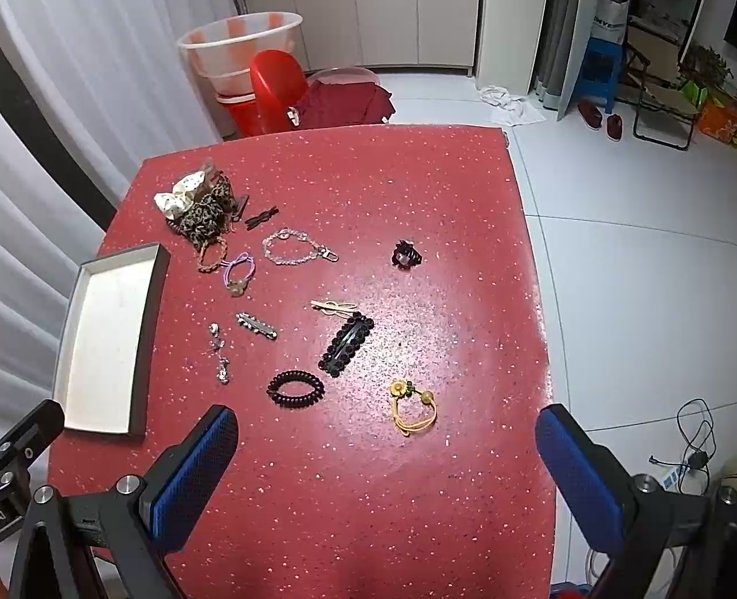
Which is at a greater distance from the camera, point (213, 467) or the floor at pixel (652, 290)?
The floor at pixel (652, 290)

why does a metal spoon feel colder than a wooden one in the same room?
metal conducts heat away from your hand faster than wood does.

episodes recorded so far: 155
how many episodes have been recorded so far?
155 episodes

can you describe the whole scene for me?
a red speckled table holds a scattering of hair ties, clips and bracelets, with an empty shallow box on the left and dark gripper arms with blue pads reaching in from both sides. behind it are a red chair, a striped see-through bin and pale cabinets. on the right, the light tiled floor has some cables, a pair of shoes, a blue stool and a folding chair.

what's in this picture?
hair accessories and bracelets are spread out on a speckled red table next to an open box, with two robot grippers at the near edge.

